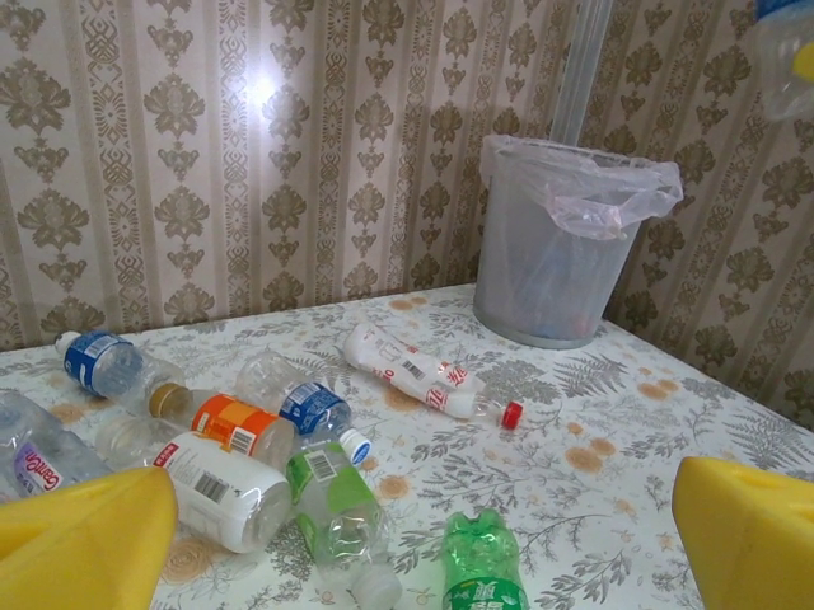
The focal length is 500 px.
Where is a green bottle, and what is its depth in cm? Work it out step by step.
Pixel: (478, 552)
Edge pixels: (443, 560), (518, 558)
Apparent span = √((518 − 443)² + (560 − 558)²) = 75 px
Physical span ≈ 5.6 cm
Distance from the camera = focal length × physical span / apparent span = 500 × 5.6 / 75 = 37.3 cm
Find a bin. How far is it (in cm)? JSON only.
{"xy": [569, 206], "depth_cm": 65.6}
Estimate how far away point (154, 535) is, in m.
0.088
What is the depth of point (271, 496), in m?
0.386
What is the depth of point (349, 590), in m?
0.381
